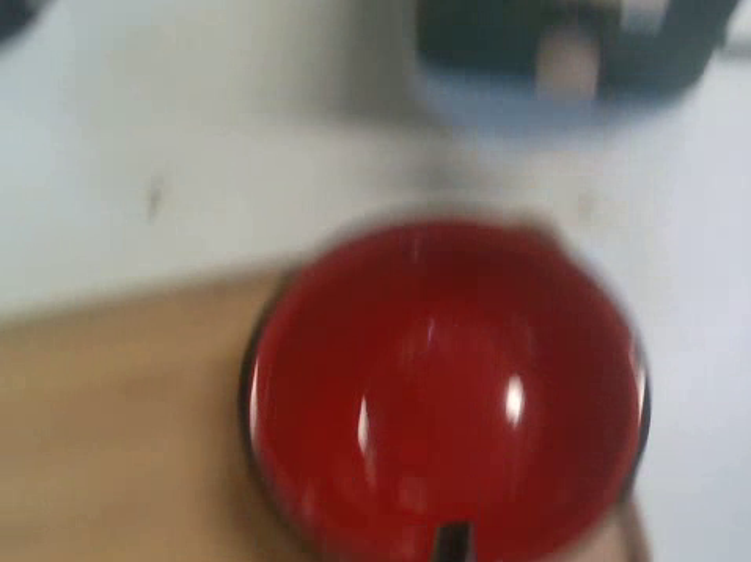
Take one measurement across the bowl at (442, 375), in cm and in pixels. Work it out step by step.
Actual span ~ 15.3 cm
Edges: (242, 418), (644, 384)
Span in the image = sqrt((644 - 242)**2 + (418 - 384)**2) = 403 px
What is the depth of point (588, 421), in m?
0.391
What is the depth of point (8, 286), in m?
0.418
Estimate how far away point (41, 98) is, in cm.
43.7
